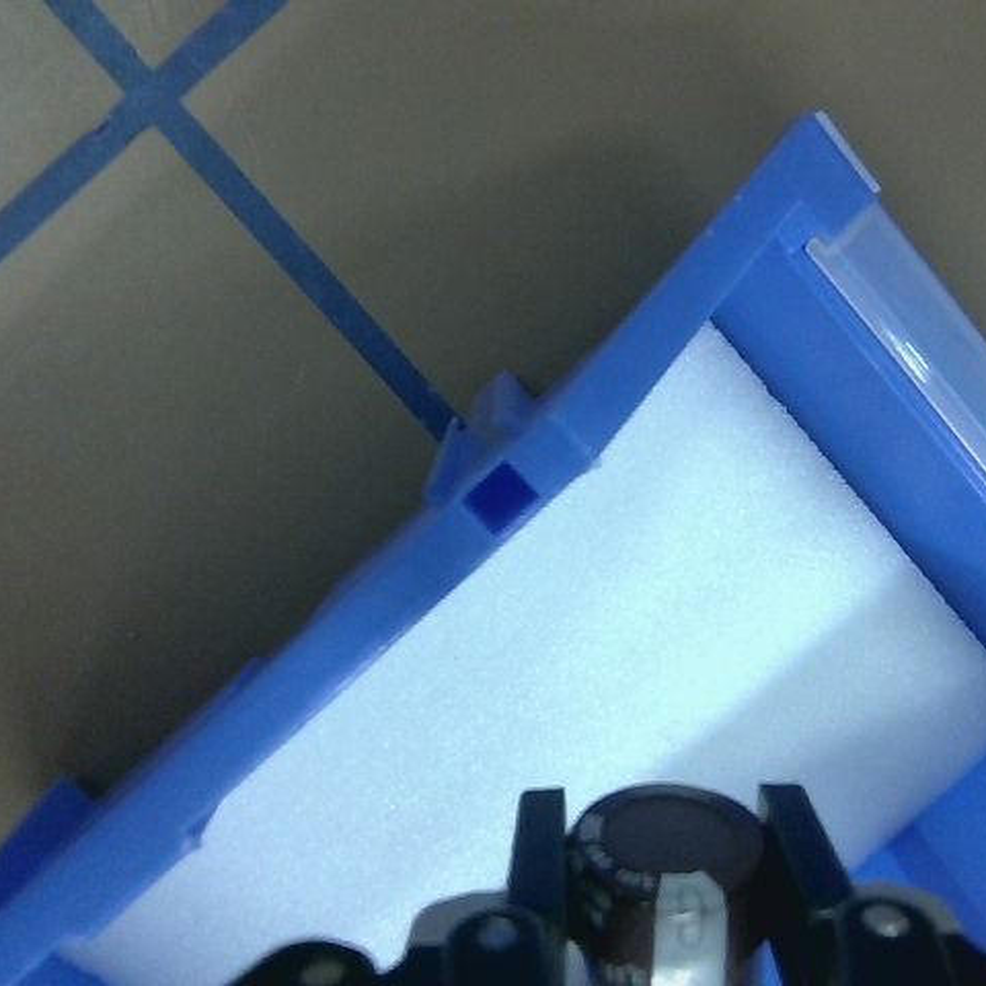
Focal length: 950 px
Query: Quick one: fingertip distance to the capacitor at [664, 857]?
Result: 3.0 centimeters
